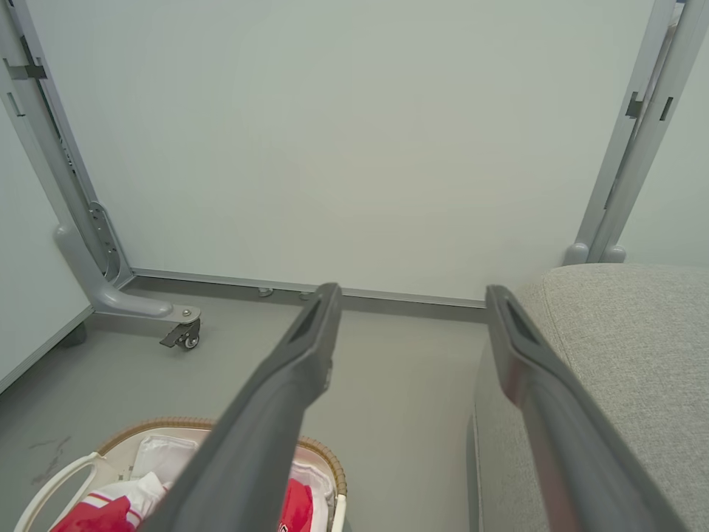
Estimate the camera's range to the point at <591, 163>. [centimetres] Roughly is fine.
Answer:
56 centimetres
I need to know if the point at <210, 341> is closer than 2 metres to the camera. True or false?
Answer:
true
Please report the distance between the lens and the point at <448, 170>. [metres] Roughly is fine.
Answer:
0.62 metres
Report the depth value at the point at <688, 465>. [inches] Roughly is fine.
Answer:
8 inches
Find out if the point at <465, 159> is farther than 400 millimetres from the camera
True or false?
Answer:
true
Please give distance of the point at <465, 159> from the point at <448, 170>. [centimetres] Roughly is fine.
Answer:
3 centimetres
